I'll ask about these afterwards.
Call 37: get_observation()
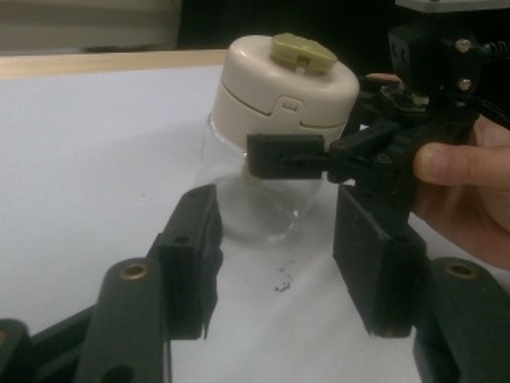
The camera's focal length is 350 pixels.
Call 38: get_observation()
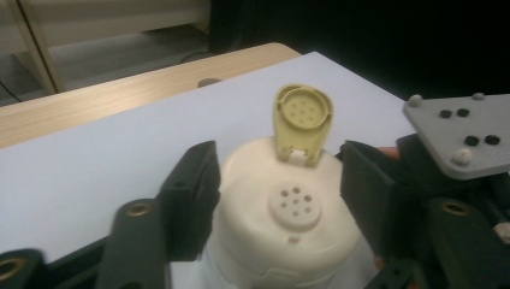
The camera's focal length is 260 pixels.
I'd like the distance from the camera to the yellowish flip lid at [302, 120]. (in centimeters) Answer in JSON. {"result_cm": 15.5}
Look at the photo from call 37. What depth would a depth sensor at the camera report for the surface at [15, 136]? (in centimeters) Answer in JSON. {"result_cm": 25.2}
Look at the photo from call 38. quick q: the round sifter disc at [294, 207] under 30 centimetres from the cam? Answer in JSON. {"result": true}
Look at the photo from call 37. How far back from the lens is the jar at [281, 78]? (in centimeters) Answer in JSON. {"result_cm": 17.0}
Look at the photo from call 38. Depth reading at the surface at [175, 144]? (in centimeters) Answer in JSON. {"result_cm": 29.4}
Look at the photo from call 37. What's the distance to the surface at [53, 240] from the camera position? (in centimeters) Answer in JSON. {"result_cm": 19.4}
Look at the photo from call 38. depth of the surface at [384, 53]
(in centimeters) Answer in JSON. {"result_cm": 55.2}
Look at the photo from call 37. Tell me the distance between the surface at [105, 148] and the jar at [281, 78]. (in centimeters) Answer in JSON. {"result_cm": 16.8}
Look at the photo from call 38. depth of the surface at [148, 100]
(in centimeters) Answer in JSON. {"result_cm": 37.8}
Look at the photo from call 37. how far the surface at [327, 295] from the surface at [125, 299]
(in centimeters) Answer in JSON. {"result_cm": 18.1}
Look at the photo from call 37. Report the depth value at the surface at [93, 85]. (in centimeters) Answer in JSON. {"result_cm": 34.4}
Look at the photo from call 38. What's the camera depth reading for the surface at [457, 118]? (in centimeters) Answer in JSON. {"result_cm": 11.2}
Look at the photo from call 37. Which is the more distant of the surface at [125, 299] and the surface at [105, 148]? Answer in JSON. {"result": "surface at [105, 148]"}
